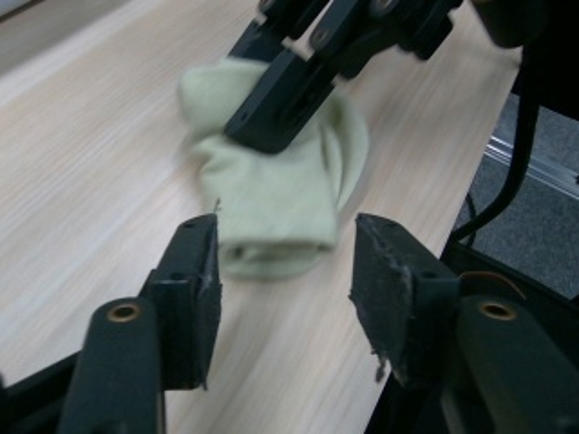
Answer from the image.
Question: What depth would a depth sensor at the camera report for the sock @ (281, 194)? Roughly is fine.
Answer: roughly 0.15 metres

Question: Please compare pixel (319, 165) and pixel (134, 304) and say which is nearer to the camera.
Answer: pixel (134, 304)

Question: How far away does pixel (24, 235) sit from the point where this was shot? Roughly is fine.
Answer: roughly 0.14 metres

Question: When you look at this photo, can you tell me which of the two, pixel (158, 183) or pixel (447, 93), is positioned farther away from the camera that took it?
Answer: pixel (447, 93)

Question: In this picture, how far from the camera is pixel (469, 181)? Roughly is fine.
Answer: roughly 0.19 metres

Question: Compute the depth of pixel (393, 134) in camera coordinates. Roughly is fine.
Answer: roughly 0.20 metres

